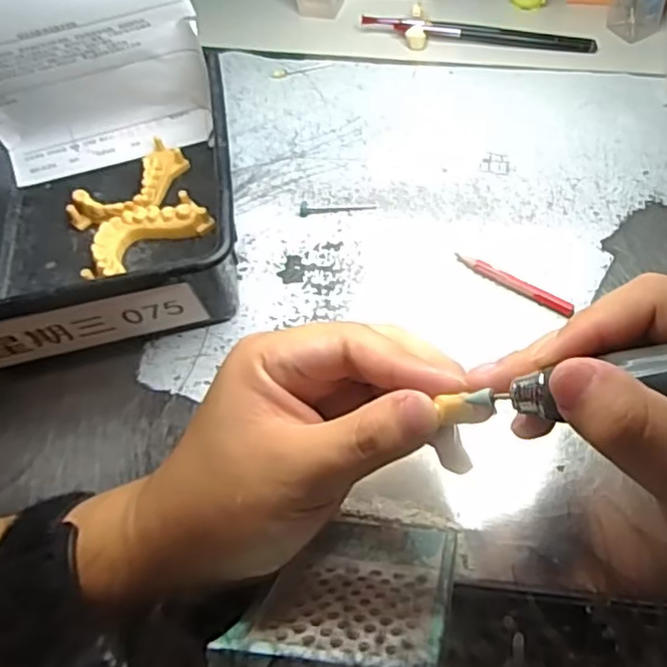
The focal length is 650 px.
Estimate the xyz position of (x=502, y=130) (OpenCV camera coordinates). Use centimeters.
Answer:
(12.1, -14.6, 43.5)

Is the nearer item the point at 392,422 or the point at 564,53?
the point at 392,422

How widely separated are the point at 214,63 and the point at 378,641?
0.340 metres

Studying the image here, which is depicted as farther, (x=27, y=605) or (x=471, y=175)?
(x=471, y=175)

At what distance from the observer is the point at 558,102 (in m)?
0.441

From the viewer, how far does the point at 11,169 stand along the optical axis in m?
0.469

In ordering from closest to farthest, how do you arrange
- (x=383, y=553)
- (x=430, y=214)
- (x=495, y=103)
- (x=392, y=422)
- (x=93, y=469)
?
(x=392, y=422)
(x=383, y=553)
(x=93, y=469)
(x=430, y=214)
(x=495, y=103)

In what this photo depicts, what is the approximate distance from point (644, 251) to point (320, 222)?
0.205 meters

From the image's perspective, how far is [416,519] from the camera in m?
0.317

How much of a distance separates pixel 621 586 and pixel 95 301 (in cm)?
29.4

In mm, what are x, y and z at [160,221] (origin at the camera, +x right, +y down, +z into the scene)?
(-101, -72, 421)

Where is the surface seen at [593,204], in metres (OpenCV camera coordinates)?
(0.169, -0.084, 0.390)

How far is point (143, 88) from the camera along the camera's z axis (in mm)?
446

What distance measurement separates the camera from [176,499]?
260 mm

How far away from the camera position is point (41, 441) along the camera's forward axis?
0.374m

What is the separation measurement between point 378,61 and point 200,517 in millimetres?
392

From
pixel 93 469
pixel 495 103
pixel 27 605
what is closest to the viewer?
pixel 27 605

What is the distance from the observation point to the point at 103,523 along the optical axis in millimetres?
275

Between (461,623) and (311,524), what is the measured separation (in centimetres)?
13.2

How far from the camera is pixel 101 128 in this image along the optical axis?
470mm

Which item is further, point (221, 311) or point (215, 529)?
point (221, 311)

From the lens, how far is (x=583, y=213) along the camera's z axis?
38.7 cm

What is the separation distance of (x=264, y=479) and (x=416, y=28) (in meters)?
0.392
